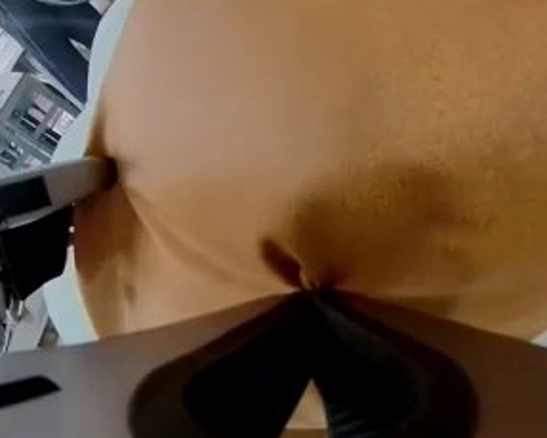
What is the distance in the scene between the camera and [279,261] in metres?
0.12

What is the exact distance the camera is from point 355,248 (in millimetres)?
110

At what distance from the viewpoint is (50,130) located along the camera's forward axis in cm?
200.6

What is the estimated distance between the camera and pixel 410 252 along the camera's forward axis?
0.10 m

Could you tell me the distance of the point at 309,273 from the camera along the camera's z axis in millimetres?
117
